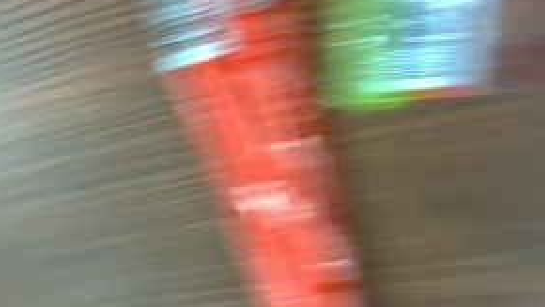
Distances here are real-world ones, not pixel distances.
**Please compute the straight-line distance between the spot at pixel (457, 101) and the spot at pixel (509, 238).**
About 4.4 centimetres apart.

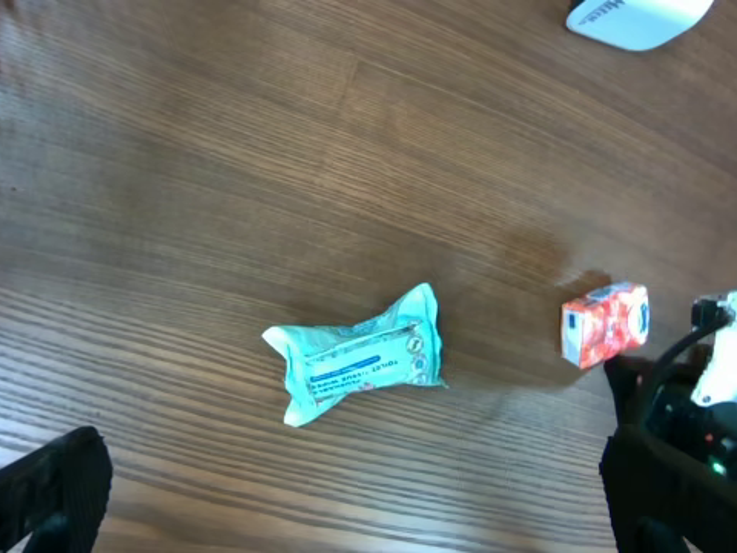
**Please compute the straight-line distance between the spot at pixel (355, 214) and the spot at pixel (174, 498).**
About 24.4 centimetres apart.

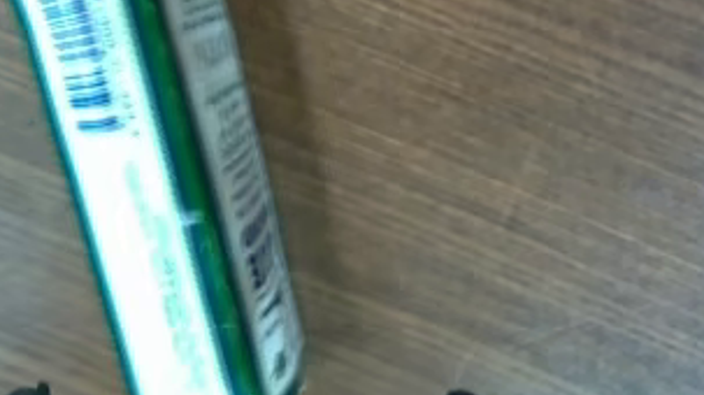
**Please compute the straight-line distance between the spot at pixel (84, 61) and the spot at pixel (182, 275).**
About 3.8 centimetres apart.

